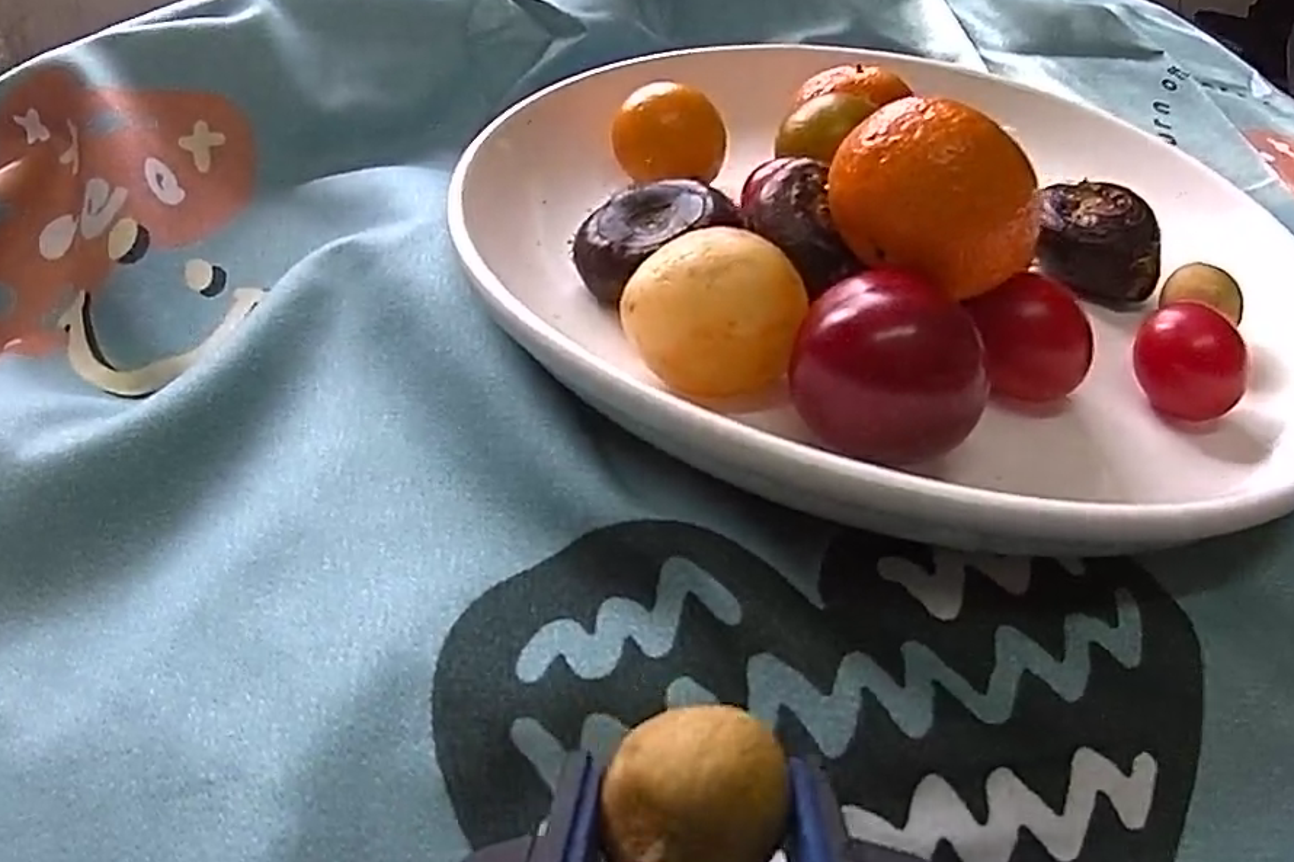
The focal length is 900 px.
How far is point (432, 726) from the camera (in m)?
0.139
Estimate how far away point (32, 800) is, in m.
0.123
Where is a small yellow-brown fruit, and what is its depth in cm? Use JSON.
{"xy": [694, 808], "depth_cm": 10.8}
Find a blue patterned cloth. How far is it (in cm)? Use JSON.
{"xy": [37, 644], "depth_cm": 14.6}
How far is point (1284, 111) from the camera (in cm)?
39.1
